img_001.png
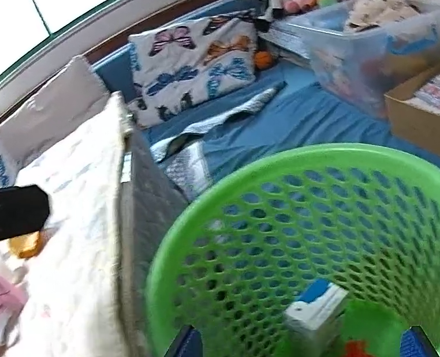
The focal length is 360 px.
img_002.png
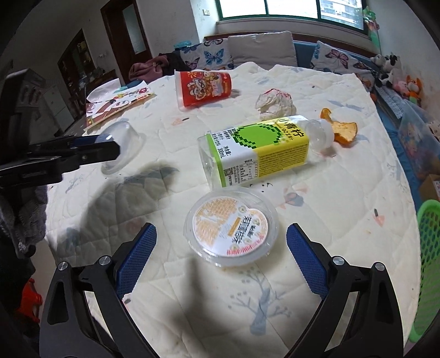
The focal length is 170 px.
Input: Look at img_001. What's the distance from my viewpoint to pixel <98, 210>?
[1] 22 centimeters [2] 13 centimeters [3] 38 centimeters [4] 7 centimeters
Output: [3]
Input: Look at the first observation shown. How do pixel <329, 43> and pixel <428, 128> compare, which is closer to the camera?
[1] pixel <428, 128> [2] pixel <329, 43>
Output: [1]
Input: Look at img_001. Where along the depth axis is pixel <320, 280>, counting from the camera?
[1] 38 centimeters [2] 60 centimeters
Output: [1]
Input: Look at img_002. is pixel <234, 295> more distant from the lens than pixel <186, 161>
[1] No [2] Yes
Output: [1]
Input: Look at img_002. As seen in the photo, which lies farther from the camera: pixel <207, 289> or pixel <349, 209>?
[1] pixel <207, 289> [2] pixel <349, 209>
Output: [2]
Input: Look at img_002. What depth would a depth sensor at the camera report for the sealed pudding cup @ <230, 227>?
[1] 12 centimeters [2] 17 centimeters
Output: [1]
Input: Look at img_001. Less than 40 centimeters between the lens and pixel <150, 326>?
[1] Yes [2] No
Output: [1]
